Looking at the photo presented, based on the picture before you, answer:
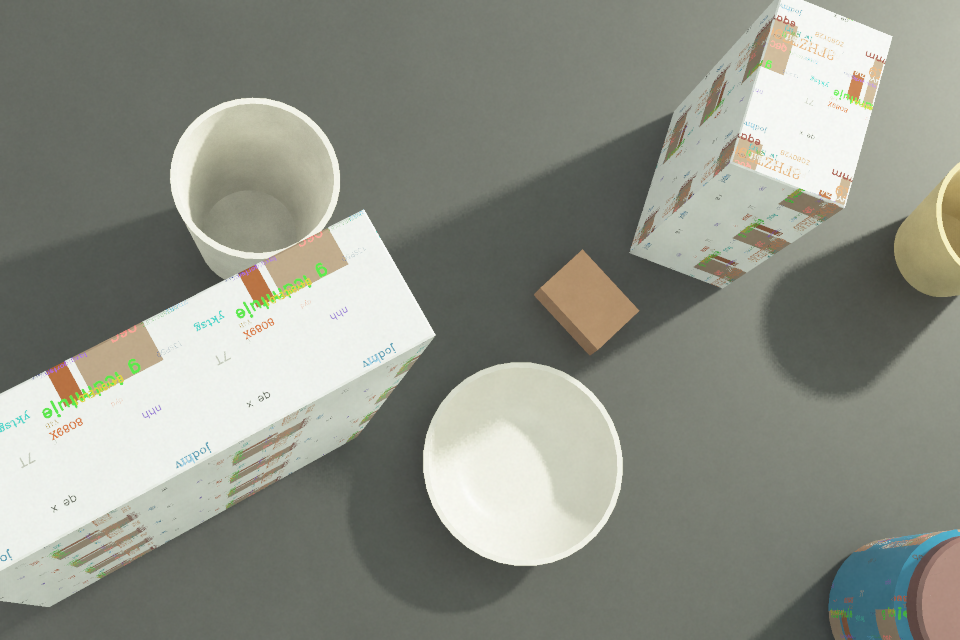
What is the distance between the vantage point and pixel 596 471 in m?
0.807

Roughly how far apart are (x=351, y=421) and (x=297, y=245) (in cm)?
17.8

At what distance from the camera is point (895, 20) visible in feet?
3.015

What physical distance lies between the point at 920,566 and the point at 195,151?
1.389ft

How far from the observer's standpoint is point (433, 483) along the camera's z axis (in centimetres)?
77.9

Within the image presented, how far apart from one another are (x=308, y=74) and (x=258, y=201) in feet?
0.274

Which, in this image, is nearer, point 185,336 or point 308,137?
point 185,336

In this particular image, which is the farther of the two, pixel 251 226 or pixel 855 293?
pixel 855 293

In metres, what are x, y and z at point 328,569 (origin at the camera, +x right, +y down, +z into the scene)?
(-0.082, 0.135, 0.786)

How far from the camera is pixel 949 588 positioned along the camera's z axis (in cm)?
73.3

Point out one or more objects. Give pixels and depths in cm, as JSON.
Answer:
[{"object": "box", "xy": [763, 144], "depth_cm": 69.3}, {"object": "block", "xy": [586, 302], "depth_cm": 82.5}]

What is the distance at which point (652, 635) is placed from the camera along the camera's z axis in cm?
81.1

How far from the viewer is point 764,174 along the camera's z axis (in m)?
0.690

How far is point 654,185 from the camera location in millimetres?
853

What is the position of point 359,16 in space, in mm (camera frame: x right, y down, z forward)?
(-71, -178, 855)

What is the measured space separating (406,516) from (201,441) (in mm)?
311

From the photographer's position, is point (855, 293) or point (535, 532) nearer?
point (535, 532)

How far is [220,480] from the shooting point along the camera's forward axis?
60.4 centimetres
